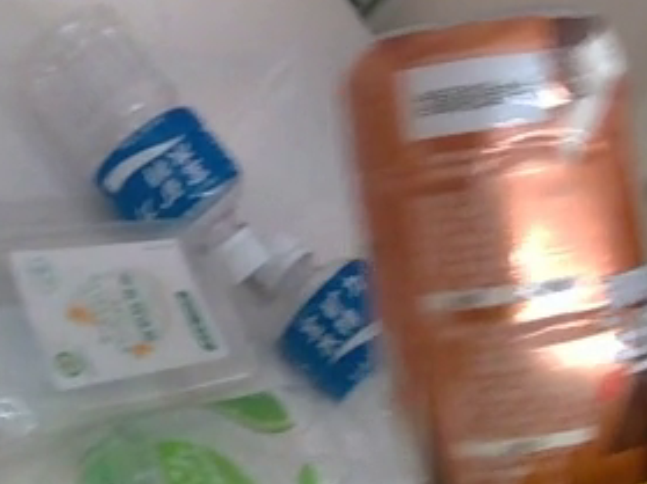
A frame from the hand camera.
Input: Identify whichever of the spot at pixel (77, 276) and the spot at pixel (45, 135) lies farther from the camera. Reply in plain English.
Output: Farther: the spot at pixel (45, 135)
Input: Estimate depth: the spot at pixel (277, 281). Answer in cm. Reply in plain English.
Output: Approximately 48.9 cm.
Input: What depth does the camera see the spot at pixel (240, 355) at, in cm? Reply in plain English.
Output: The depth is 39.8 cm.
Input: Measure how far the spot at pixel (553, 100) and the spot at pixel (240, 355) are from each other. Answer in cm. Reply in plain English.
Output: It's about 24.2 cm.
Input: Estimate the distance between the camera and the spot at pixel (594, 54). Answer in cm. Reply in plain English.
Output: 18.7 cm, roughly.
